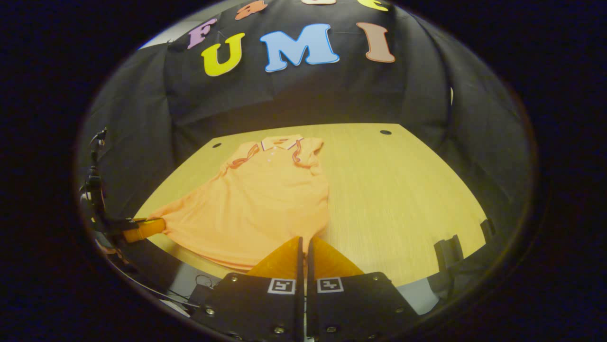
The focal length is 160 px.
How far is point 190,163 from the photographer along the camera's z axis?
0.597m

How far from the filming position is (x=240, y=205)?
0.331 m

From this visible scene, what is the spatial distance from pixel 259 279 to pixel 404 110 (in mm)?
897

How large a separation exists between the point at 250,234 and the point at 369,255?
0.732 feet

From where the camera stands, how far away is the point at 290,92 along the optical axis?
2.062 feet

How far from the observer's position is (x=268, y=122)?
761mm

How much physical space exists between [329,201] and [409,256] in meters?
0.217

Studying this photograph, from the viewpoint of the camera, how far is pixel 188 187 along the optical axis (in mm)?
423

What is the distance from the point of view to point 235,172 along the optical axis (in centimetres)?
46.0

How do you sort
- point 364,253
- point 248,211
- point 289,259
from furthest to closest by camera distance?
point 248,211 > point 364,253 > point 289,259

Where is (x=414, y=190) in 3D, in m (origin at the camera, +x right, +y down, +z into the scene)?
(0.275, 0.044, 0.304)

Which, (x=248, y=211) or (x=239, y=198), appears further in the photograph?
(x=239, y=198)

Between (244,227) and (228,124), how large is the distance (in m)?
0.754

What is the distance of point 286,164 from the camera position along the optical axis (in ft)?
1.522

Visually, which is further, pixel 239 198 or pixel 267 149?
pixel 267 149

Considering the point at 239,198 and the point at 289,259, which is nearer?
the point at 289,259

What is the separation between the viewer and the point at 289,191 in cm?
36.1

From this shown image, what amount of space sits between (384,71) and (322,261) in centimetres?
83.5

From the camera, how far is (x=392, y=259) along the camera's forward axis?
18.8 cm

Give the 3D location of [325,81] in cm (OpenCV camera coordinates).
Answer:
(9.8, -49.5, 57.7)

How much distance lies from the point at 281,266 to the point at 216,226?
0.859ft

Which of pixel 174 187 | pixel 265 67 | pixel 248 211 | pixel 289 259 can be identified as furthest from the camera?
pixel 265 67

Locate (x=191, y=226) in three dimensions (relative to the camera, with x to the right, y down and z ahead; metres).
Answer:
(-0.267, 0.139, 0.265)
